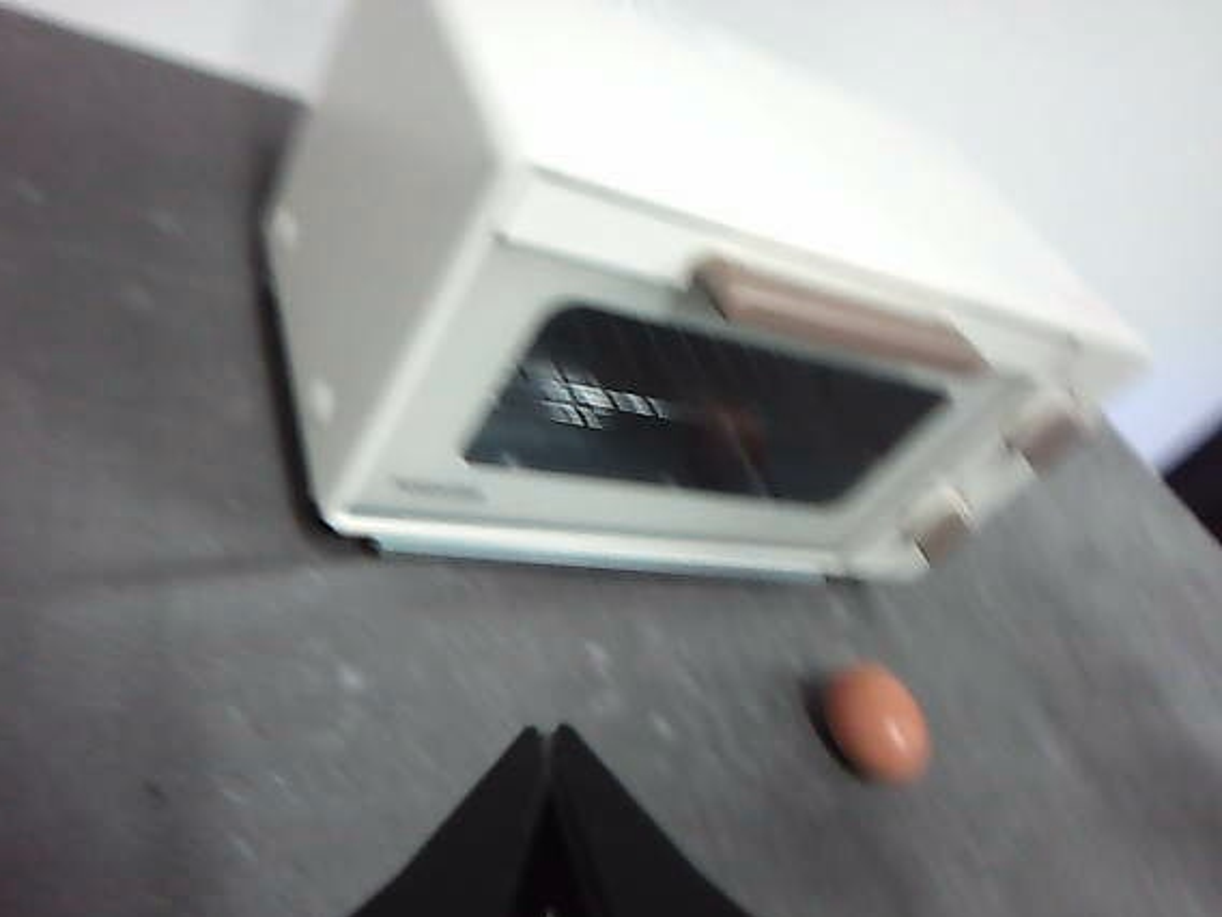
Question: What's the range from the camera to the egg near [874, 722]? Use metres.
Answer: 0.478 m or so.

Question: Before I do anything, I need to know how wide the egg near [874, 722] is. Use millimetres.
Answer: It measures about 46 mm.

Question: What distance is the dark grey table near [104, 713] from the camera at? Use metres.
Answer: Somewhere near 0.329 m.

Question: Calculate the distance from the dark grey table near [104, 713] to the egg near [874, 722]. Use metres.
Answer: My estimate is 0.343 m.

